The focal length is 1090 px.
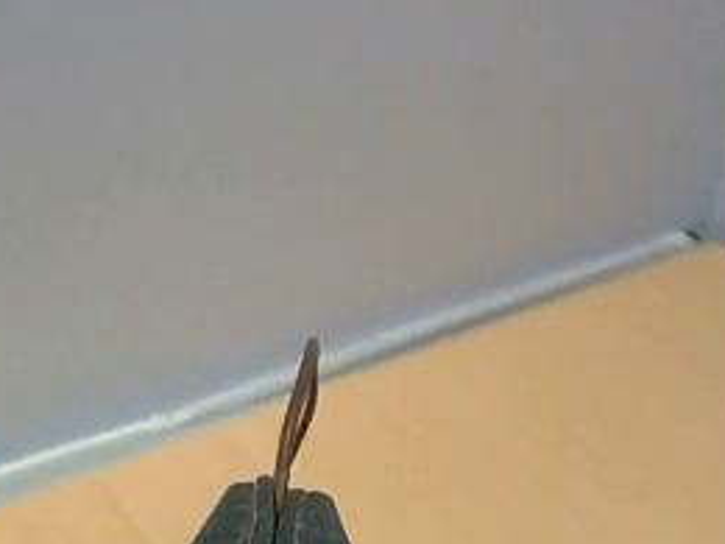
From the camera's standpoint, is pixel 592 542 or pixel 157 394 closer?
pixel 592 542

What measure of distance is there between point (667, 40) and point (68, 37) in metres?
0.49

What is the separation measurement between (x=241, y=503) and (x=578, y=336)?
74.1cm

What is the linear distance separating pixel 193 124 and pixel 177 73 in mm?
35

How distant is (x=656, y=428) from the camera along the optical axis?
0.75 metres

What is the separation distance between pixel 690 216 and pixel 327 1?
48.0cm

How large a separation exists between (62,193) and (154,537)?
20.9 cm

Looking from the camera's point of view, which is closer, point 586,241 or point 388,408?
point 388,408

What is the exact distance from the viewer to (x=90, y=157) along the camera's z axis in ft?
2.09

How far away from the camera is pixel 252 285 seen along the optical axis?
29.67 inches

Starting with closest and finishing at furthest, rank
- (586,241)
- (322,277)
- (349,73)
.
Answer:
1. (349,73)
2. (322,277)
3. (586,241)

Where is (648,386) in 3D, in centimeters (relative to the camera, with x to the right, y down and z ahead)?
(20.8, 8.4, 79.7)

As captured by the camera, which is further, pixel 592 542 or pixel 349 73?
pixel 349 73

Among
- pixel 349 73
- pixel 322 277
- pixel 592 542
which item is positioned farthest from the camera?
pixel 322 277

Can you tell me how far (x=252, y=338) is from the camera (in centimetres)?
77.6

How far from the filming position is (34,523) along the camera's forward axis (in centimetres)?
64.5

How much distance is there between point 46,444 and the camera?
70.9cm

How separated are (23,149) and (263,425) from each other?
248 mm

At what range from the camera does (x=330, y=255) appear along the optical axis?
2.567ft

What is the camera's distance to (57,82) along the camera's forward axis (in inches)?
23.84

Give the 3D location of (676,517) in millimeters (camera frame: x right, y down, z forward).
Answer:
(195, 153, 672)

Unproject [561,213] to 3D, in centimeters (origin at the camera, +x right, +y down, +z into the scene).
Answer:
(16.3, -4.6, 91.1)

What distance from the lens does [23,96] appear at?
59.7cm
